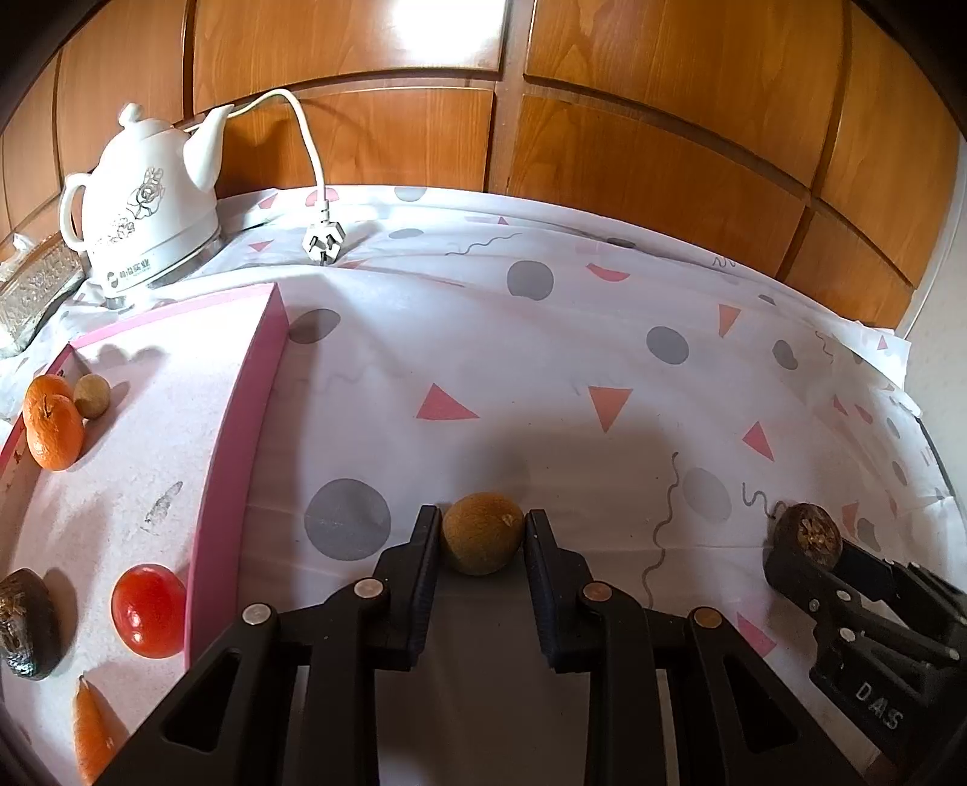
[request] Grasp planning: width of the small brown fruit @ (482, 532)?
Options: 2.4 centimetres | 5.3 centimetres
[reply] 2.4 centimetres
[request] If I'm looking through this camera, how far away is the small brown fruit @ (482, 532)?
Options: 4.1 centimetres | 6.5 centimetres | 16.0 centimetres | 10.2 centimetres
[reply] 10.2 centimetres
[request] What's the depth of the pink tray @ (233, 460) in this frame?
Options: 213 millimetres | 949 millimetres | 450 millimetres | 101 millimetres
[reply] 101 millimetres
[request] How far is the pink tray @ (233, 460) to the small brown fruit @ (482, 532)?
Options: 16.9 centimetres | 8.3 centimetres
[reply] 8.3 centimetres
